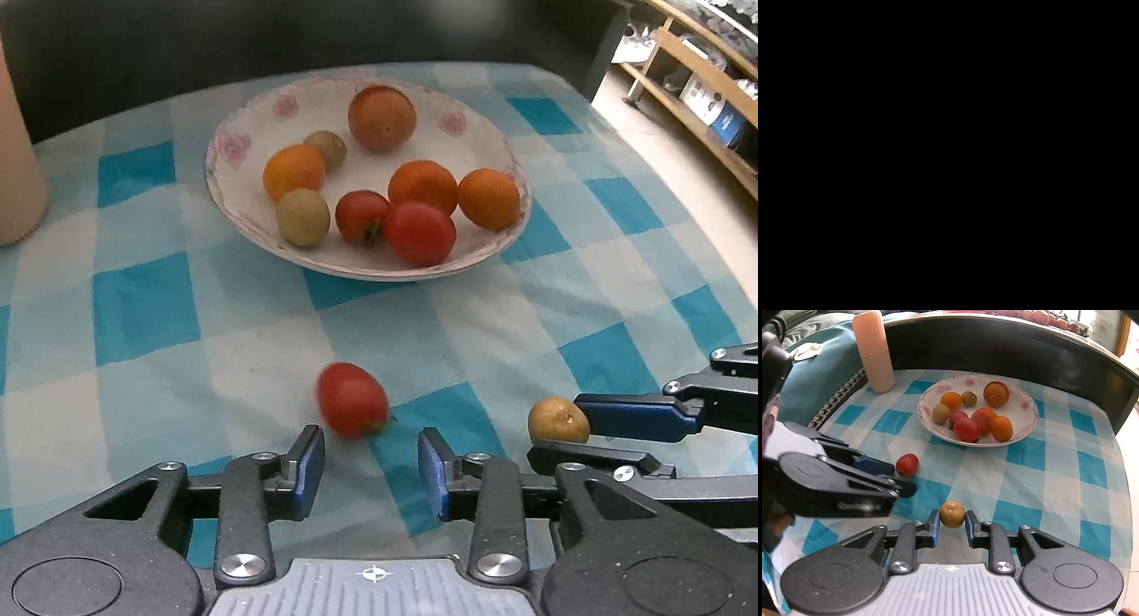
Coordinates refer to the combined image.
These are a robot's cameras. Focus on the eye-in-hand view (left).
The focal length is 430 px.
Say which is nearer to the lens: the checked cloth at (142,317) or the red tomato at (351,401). The red tomato
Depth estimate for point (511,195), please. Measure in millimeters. 205 millimeters
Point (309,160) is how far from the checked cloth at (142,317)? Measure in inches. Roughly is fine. 5 inches
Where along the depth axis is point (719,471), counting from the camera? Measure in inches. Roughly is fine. 7 inches
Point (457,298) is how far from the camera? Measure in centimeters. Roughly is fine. 22 centimeters
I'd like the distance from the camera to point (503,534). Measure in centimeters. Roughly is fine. 6 centimeters
